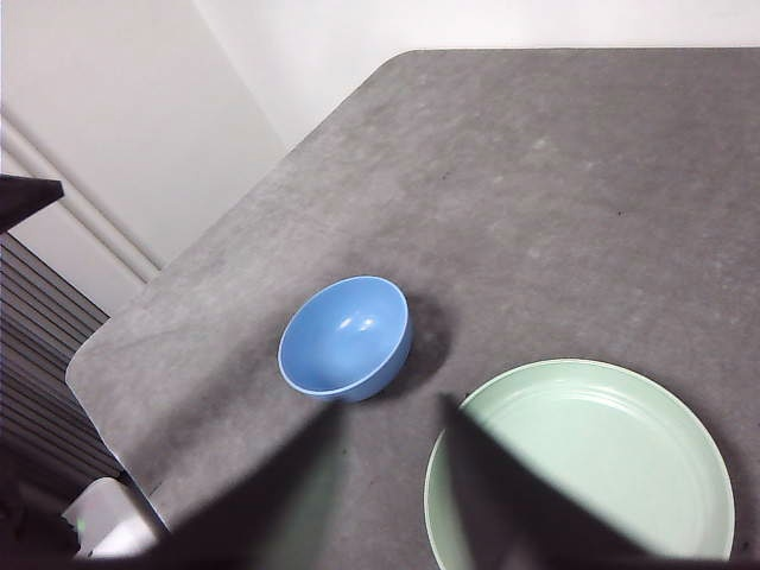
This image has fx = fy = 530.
- If the end effector wanted to touch the glossy mint-green plate seen at (582, 464), how should it shift along each of its own axes? [millimeters] Number only. Positive means right and up and forward.
= [+139, -192, +212]
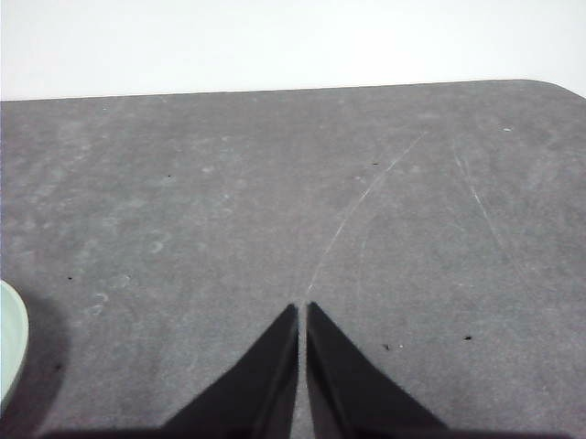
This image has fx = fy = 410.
- If the end effector wanted to touch the green plate seen at (10, 352), how should it shift along each of its own axes? [millimeters] Number only. Positive means right and up and forward.
= [-171, -89, +93]
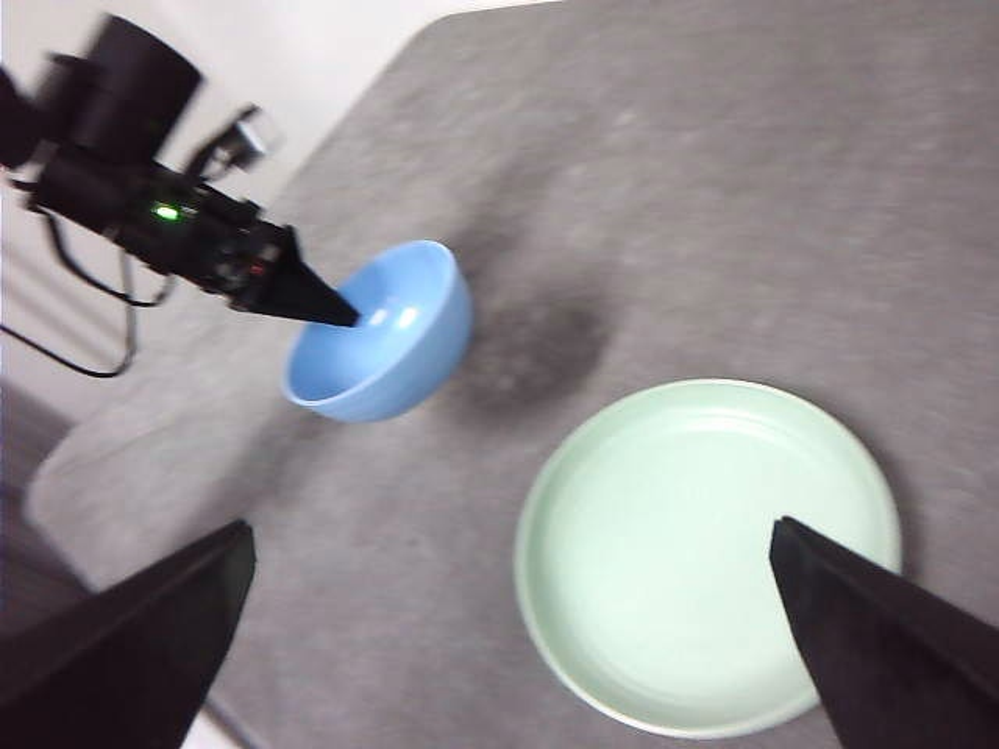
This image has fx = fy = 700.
- If the end effector wanted to touch the plate seen at (701, 554), how should it shift along each of its own axes? [millimeters] Number only. Positive means right and up and forward.
= [+106, -166, +226]
